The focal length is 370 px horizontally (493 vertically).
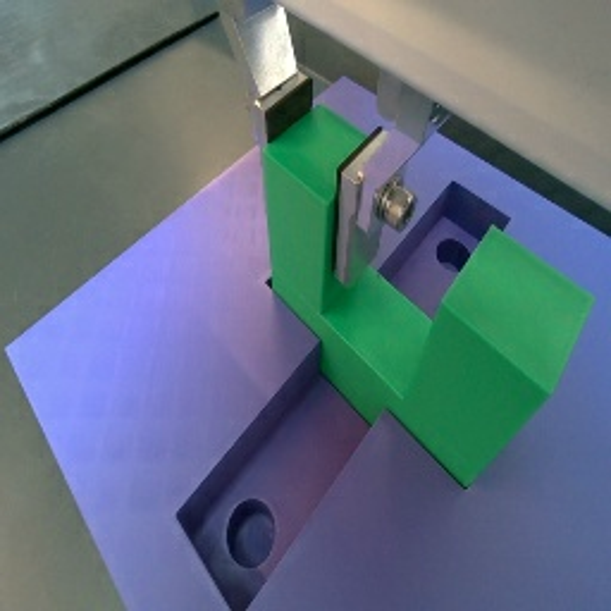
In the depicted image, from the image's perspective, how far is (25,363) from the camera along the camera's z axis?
0.516 feet

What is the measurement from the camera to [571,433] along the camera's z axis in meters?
0.139

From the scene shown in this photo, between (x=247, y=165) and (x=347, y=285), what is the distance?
4.10 inches

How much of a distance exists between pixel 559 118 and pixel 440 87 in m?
0.021

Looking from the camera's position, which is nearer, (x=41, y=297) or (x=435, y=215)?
(x=435, y=215)

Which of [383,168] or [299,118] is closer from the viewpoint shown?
[383,168]

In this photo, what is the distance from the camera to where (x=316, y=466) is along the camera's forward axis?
156mm

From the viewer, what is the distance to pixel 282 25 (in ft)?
0.406

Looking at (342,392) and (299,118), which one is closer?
(299,118)

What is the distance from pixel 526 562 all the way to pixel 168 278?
16.5cm

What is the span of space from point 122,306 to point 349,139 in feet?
0.378

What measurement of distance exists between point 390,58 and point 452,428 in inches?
3.37

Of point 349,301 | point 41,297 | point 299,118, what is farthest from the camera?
point 41,297

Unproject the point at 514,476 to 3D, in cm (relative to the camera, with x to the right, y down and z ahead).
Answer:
(7.7, 4.6, 13.2)

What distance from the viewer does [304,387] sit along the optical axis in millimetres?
170

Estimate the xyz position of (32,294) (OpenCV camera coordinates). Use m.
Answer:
(-0.177, -0.005, 0.244)

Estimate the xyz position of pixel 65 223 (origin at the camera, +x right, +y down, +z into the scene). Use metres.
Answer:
(-0.174, -0.046, 0.275)

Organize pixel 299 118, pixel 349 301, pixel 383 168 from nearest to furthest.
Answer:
pixel 383 168
pixel 299 118
pixel 349 301

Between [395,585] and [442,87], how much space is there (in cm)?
10.9

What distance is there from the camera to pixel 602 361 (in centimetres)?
15.2

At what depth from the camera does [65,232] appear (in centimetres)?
27.0

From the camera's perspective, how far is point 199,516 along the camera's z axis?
0.144 m

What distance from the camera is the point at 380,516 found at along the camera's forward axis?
12.7cm
